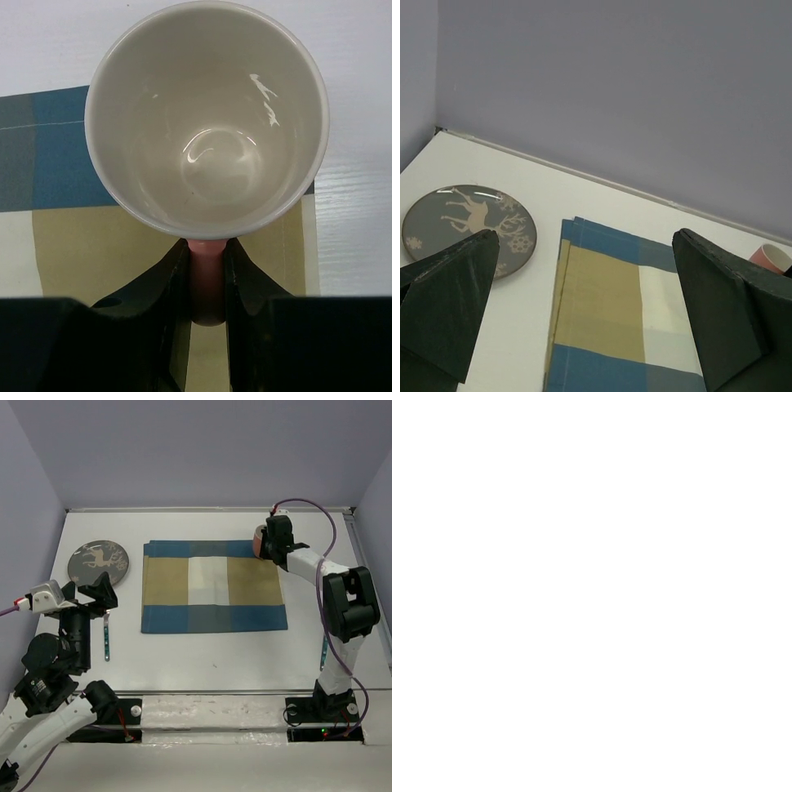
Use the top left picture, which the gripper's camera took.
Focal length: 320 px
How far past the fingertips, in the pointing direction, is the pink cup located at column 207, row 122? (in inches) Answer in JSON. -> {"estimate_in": 2.0}
